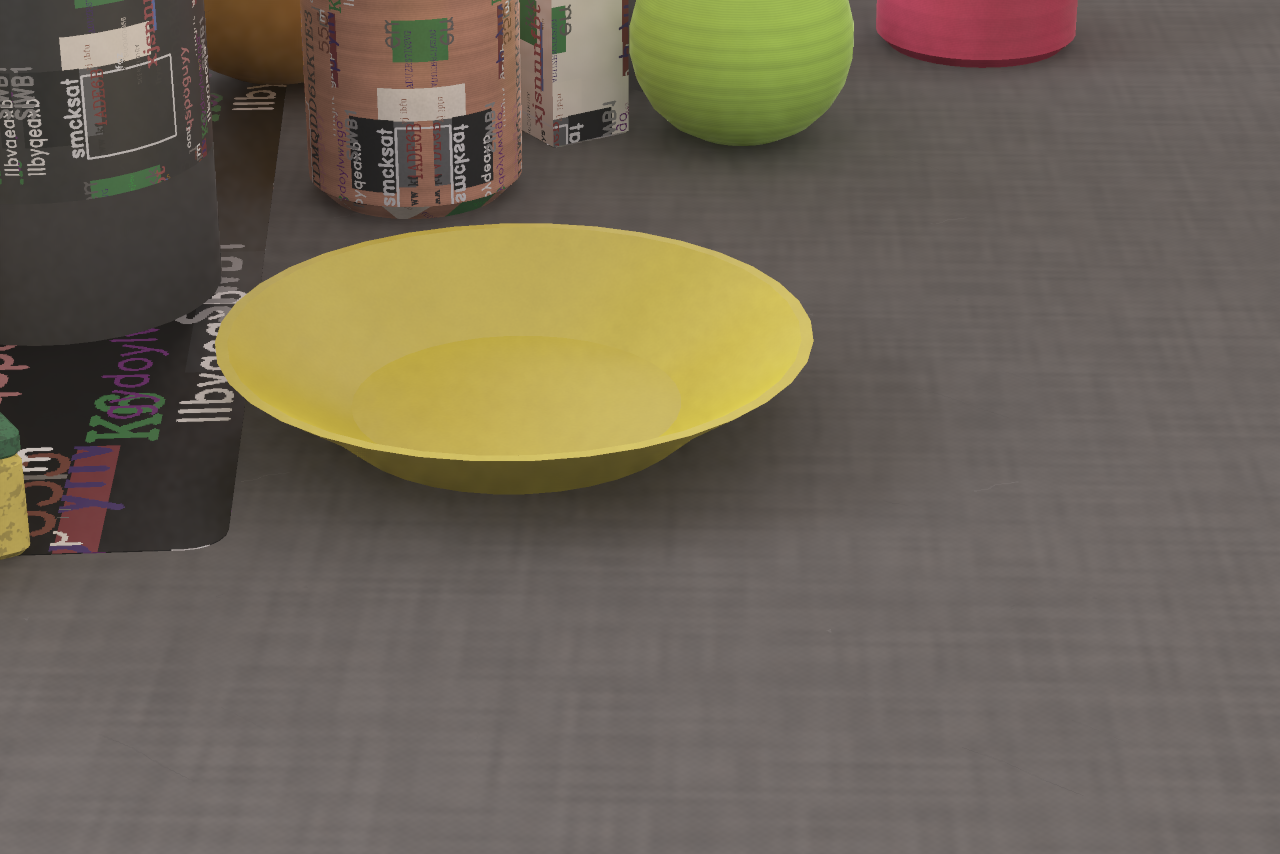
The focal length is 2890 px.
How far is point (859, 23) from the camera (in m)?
1.023
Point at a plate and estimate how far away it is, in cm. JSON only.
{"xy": [514, 351], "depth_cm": 75.3}
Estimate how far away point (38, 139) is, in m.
0.741
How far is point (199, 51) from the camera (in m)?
0.770
